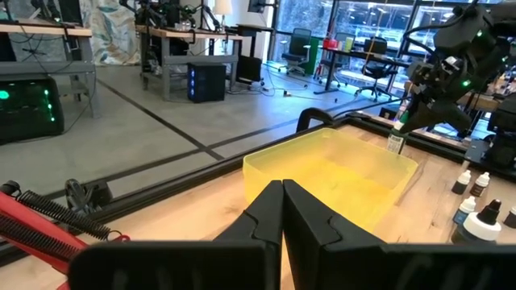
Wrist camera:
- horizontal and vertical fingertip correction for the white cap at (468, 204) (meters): 0.313 to the right, then 0.164 down
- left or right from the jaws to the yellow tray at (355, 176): right
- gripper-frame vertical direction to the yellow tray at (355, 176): down
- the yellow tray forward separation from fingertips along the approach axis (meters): 0.365
